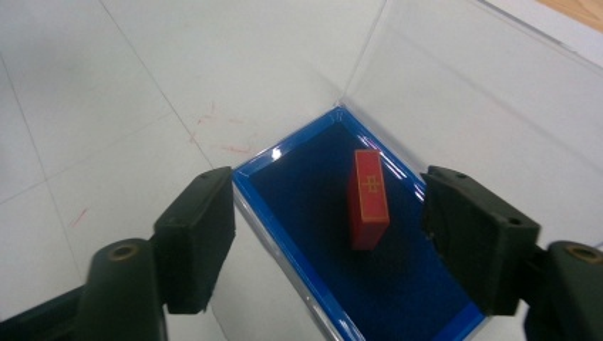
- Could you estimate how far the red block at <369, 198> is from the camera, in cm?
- about 12.1 cm
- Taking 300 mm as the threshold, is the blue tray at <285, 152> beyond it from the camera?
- no
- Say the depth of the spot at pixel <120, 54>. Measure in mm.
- about 252 mm
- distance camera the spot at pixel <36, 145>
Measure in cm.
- about 21.2 cm
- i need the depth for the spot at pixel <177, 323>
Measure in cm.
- about 15.4 cm
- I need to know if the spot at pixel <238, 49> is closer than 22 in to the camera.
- yes
